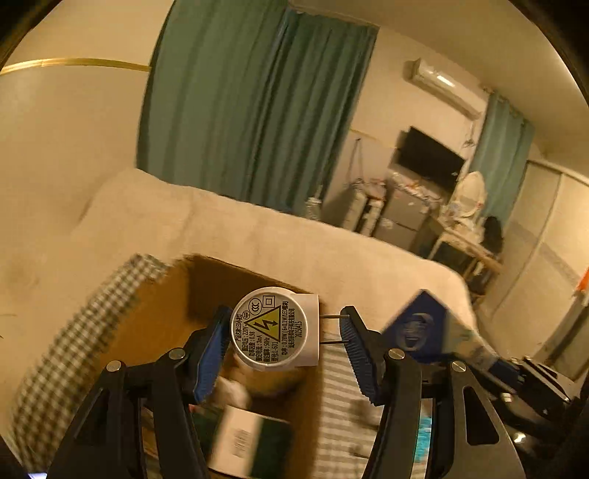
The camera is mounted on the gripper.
### how far is pixel (x=268, y=61) from pixel (x=177, y=408) in real life
In inches, please. Number only.
95.8

### whats closer to the camera pixel (x=268, y=61) or pixel (x=177, y=408)
pixel (x=177, y=408)

### How much further from the lens than pixel (x=213, y=341) is pixel (x=176, y=92), in inches? Number only.
27.9

### closest to cam between pixel (x=416, y=368) and pixel (x=462, y=133)?
pixel (x=416, y=368)

